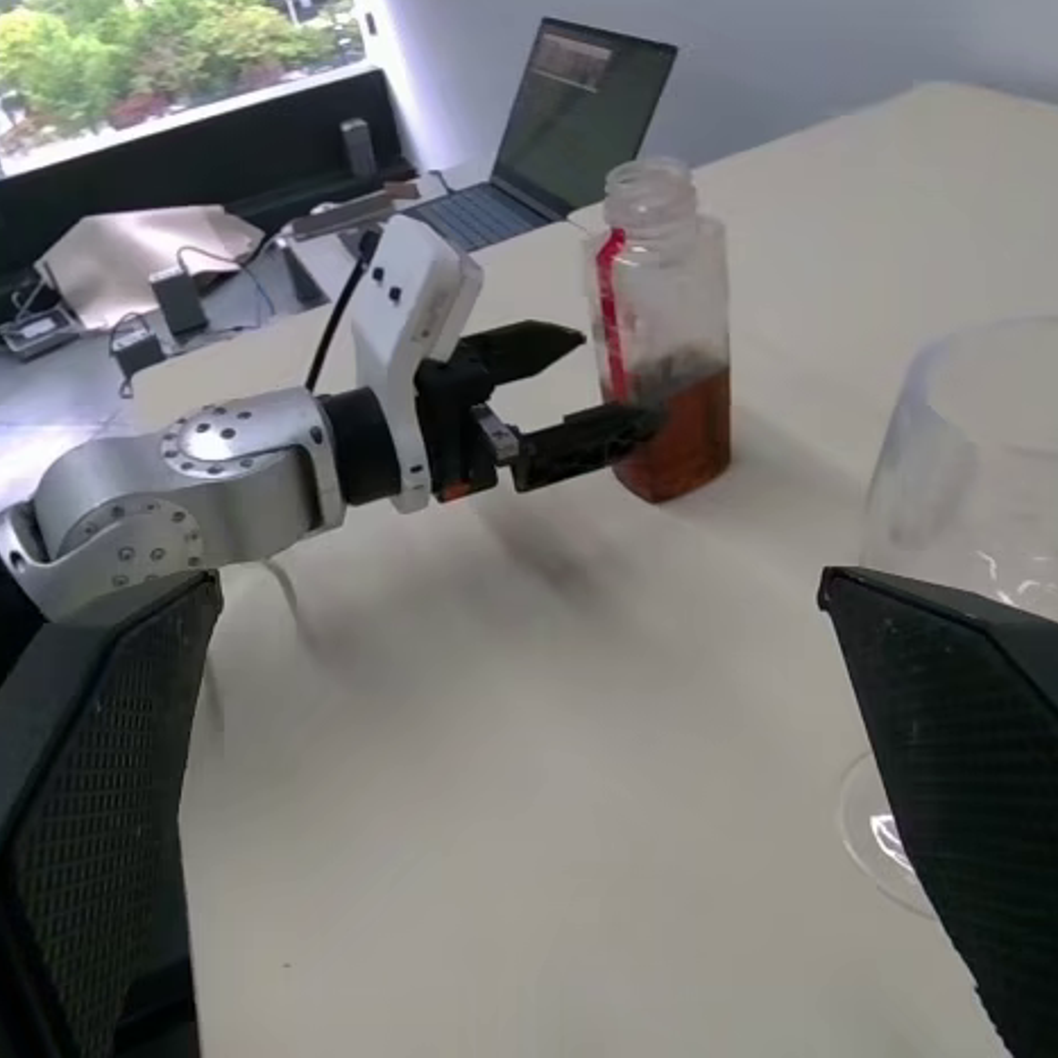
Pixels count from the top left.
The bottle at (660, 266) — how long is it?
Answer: Roughly 15.5 centimetres at its longest.
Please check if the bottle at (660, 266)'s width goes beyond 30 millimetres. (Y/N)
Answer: Y
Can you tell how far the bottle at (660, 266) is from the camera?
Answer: Somewhere near 36.8 centimetres.
